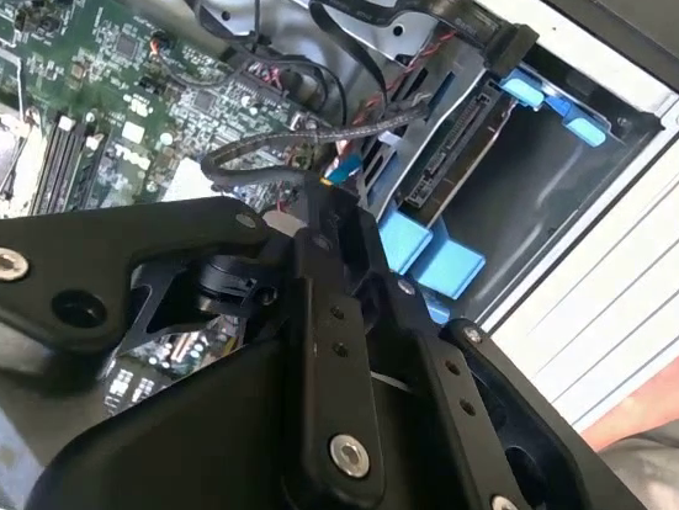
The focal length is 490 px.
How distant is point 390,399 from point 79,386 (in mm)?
52

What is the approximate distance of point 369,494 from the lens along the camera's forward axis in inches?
2.51

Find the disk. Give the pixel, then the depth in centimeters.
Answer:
(454, 157), 20.8 centimeters

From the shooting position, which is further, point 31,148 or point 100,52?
point 31,148

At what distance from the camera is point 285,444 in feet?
0.23

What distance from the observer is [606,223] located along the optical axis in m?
0.39

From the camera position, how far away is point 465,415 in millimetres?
84

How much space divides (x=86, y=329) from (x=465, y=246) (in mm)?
184

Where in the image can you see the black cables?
(293, 138)

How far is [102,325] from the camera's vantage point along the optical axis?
0.225 ft

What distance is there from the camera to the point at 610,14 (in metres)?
0.16

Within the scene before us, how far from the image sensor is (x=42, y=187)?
0.35 metres

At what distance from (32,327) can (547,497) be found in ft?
0.30

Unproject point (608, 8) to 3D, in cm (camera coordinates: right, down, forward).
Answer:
(8.8, -8.1, 16.0)

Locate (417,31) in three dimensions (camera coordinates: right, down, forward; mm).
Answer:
(37, -107, 230)

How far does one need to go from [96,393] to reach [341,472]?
0.04 metres

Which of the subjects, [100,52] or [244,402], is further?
[100,52]

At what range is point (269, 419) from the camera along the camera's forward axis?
75 mm

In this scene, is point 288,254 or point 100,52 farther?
point 100,52
